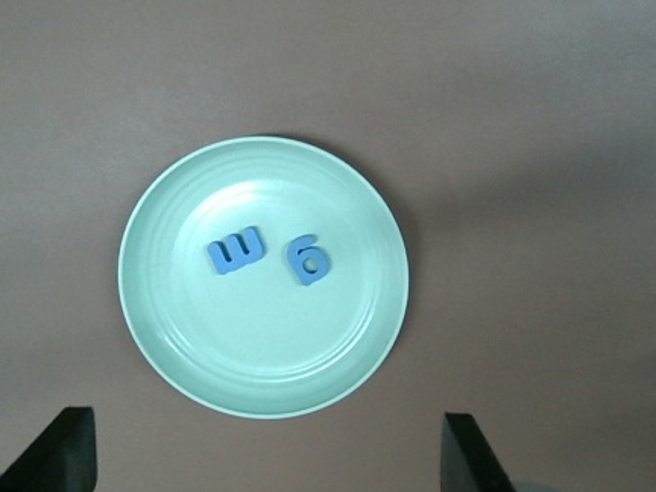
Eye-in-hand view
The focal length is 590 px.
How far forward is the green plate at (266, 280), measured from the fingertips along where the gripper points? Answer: roughly 10.2 inches
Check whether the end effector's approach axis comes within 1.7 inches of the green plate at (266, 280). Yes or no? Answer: yes
